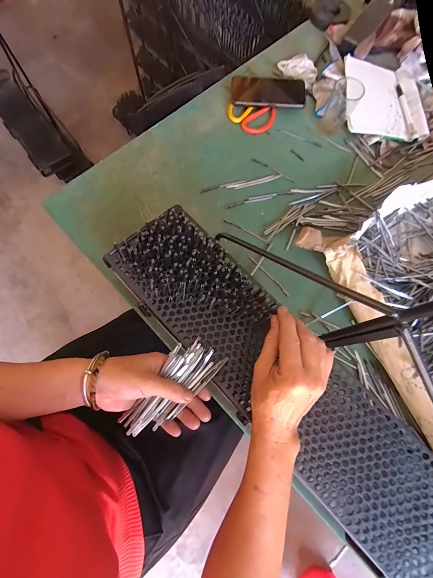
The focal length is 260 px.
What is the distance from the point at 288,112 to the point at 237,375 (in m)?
0.586

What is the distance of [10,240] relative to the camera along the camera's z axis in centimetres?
114.9

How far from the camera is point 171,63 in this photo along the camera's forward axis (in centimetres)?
112.2

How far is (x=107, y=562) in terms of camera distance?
22.2 centimetres

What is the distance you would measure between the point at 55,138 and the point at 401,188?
1.331 m

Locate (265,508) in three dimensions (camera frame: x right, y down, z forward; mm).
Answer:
(47, 214, 242)

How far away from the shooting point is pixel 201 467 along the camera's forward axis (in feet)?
1.332

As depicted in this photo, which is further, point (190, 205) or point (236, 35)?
point (236, 35)

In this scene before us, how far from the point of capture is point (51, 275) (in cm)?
106.5

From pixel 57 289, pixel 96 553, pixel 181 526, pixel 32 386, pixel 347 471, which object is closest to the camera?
pixel 96 553

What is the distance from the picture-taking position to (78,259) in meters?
1.084

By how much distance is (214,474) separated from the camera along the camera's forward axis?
0.427m

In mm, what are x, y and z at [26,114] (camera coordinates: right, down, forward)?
(-870, -789, 1179)

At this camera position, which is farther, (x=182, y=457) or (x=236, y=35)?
(x=236, y=35)

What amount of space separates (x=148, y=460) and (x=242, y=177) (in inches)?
21.55

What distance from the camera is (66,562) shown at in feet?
0.655

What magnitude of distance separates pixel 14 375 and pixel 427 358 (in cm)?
59.6

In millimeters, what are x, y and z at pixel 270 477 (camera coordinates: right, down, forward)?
(54, 187, 249)

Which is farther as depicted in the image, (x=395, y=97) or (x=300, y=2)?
(x=300, y=2)

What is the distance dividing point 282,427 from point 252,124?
23.66 inches

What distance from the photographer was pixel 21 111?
1.167m

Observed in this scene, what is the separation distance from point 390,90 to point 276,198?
0.386 m

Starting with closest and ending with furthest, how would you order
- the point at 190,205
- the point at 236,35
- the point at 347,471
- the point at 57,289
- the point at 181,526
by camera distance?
the point at 347,471
the point at 181,526
the point at 190,205
the point at 236,35
the point at 57,289
